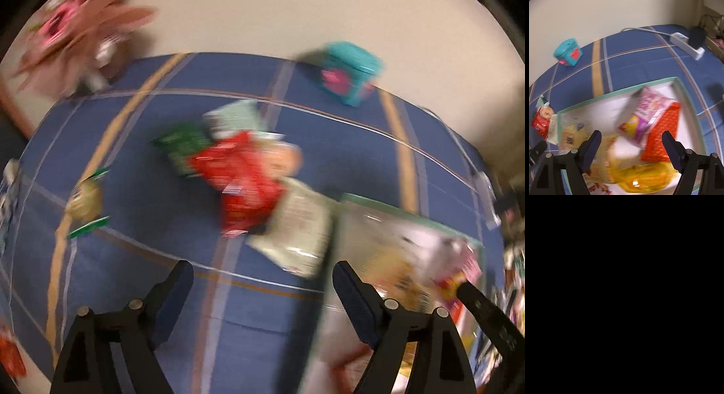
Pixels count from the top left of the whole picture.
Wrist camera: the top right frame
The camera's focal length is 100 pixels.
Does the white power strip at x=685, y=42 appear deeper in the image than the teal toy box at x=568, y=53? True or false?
false
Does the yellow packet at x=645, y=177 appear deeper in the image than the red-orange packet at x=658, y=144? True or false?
false
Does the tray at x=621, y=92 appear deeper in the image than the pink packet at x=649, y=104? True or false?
true
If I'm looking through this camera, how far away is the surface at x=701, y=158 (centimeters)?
5.2 centimeters
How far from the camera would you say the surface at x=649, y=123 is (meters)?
0.141 meters
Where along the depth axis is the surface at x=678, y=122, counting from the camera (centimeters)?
15.8 centimeters
